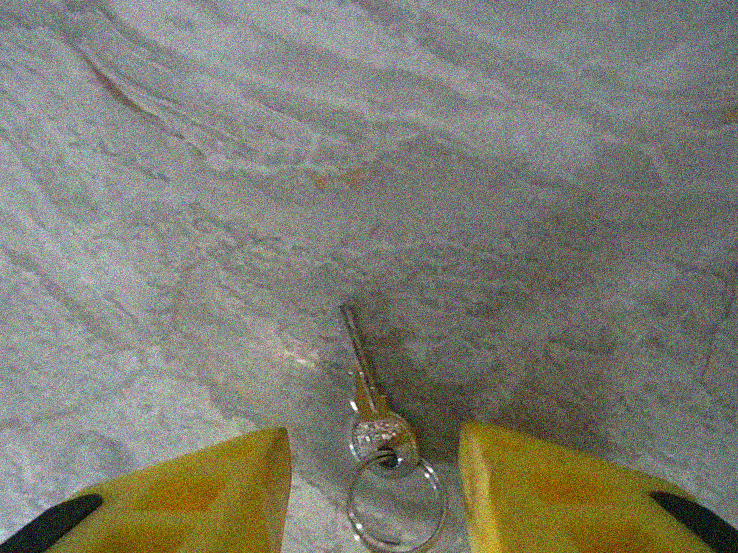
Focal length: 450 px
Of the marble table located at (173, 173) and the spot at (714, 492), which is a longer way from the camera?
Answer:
In terms of distance to the camera, between the marble table located at (173, 173) and the spot at (714, 492) the larger belongs to the marble table located at (173, 173).
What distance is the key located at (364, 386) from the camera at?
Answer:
The key located at (364, 386) appears at a camera distance of 3.9 inches.
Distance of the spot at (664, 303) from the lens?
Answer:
The camera is separated from the spot at (664, 303) by 3.2 inches.
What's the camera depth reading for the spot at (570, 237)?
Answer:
Measured from the camera, the spot at (570, 237) is 3.3 inches away.
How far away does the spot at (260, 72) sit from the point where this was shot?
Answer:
The distance between the lens and the spot at (260, 72) is 3.8 inches.
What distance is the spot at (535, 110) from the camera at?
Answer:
The picture puts the spot at (535, 110) at a depth of 3.2 inches.
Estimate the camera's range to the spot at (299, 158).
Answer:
The depth of the spot at (299, 158) is 3.8 inches.
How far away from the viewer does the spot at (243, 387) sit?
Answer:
The distance between the camera and the spot at (243, 387) comes out to 4.3 inches.
